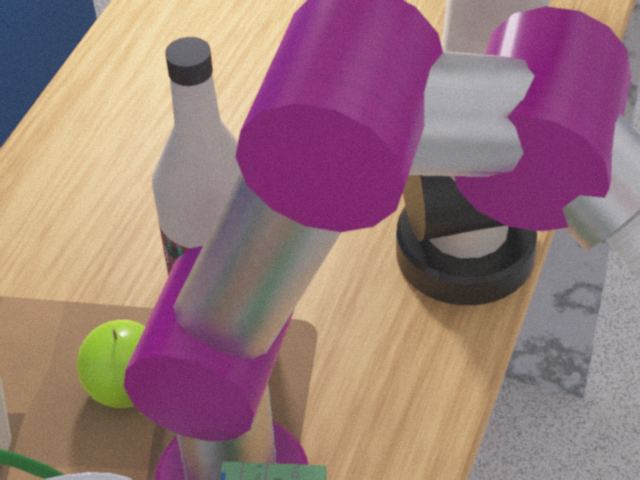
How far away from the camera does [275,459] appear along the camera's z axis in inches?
38.85

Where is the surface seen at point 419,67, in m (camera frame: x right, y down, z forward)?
(0.049, -0.085, 0.687)

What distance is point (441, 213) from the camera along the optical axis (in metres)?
1.066

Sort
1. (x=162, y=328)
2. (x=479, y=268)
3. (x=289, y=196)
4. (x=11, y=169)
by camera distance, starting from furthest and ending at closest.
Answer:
(x=11, y=169) → (x=479, y=268) → (x=162, y=328) → (x=289, y=196)

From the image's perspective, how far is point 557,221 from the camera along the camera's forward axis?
2.505ft

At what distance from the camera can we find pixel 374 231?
1.198m

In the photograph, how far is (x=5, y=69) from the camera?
1.698 m

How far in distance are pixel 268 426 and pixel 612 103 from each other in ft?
1.098

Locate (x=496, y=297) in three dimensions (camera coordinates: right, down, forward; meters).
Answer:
(0.144, 0.047, 1.132)

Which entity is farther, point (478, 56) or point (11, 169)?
point (11, 169)

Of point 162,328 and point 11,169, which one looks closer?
point 162,328

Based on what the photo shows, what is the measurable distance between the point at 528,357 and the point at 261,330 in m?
1.294

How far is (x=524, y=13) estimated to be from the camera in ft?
2.557

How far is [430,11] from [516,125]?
69.9 cm

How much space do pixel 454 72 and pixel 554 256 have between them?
3.960ft

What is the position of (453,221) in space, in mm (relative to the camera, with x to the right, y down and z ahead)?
(103, -14, 1073)

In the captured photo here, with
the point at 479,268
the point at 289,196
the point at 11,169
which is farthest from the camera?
the point at 11,169

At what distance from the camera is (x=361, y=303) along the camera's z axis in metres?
1.144

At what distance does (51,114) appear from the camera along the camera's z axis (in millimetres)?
1314

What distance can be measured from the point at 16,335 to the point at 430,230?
1.145 feet

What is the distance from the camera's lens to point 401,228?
1152 mm

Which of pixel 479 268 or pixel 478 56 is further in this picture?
pixel 479 268

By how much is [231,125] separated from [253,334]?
0.506 metres
